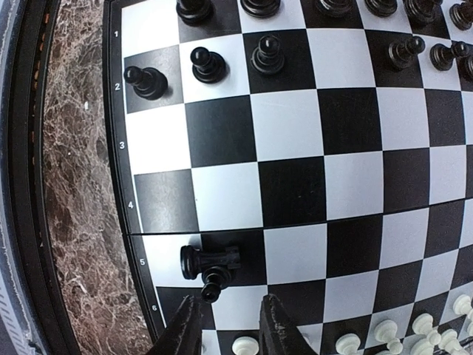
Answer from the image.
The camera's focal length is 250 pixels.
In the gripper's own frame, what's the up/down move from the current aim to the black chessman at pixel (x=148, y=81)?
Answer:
up 0.081 m
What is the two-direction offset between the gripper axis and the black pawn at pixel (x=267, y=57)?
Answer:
right 0.015 m and up 0.091 m
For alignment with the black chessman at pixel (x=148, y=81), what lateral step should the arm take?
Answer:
left 0.038 m
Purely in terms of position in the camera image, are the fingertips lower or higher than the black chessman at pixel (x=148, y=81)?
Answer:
lower
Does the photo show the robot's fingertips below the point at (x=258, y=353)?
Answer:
no
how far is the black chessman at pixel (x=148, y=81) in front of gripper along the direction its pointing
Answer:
0.054 m
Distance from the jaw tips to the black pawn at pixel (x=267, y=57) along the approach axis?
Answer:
0.047 m
